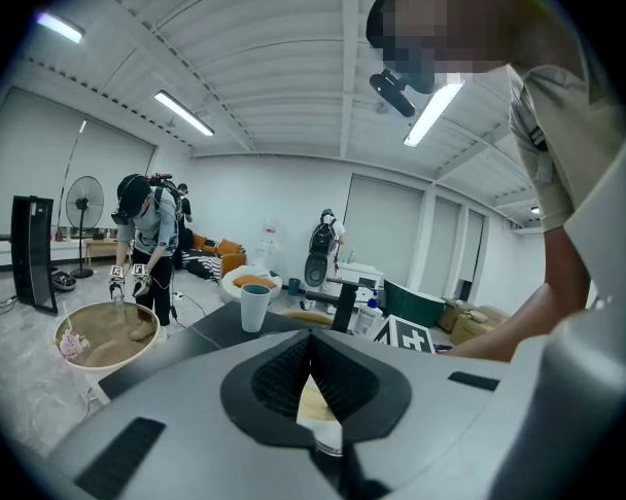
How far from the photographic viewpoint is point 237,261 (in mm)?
2890

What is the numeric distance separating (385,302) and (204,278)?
11.107ft

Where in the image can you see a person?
(148, 235)

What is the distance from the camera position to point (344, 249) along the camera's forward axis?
10.011 ft

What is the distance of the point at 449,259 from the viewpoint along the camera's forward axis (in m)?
2.771

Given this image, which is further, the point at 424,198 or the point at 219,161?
the point at 219,161

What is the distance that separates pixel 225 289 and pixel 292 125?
2810 millimetres

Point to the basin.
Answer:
(106, 337)

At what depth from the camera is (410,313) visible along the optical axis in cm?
219.8

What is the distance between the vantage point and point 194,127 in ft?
7.241

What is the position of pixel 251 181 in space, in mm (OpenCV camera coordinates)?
(-1324, -1498, 3086)

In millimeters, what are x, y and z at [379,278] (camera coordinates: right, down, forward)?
(1083, 460, 2407)

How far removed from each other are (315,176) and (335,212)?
0.839 meters

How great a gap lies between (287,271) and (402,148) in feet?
10.095

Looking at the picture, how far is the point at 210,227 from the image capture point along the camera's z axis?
3.241 metres

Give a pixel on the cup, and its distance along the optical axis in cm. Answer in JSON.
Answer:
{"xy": [253, 307], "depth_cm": 37.3}

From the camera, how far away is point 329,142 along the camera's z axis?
8.322 feet

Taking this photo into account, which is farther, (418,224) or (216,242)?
(216,242)

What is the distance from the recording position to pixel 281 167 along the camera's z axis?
3006mm

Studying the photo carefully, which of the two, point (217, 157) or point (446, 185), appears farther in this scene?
point (217, 157)
